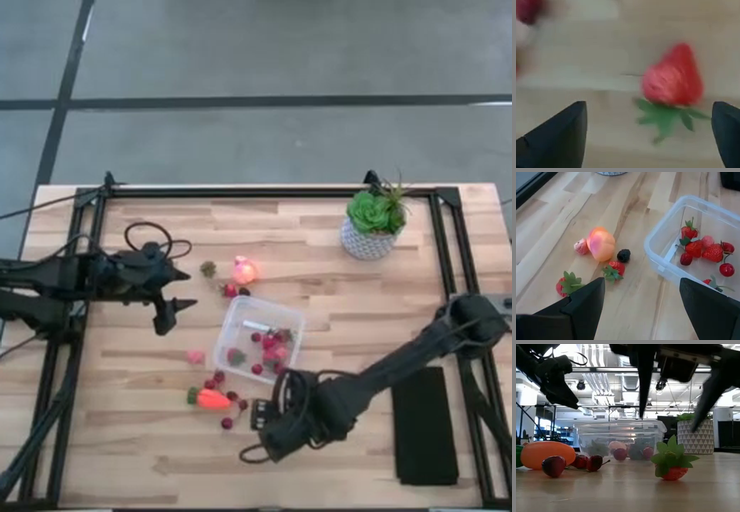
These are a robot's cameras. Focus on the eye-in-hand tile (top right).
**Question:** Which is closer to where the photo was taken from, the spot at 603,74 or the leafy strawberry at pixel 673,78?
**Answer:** leafy strawberry at pixel 673,78

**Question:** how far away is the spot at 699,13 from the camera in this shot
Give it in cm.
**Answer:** 14.5

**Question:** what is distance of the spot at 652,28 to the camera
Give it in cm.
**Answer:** 15.5

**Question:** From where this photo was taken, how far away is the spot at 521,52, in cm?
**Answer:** 19.0

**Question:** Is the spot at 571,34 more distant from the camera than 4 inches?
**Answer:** yes

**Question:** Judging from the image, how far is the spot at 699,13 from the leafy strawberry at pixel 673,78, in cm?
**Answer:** 3.9

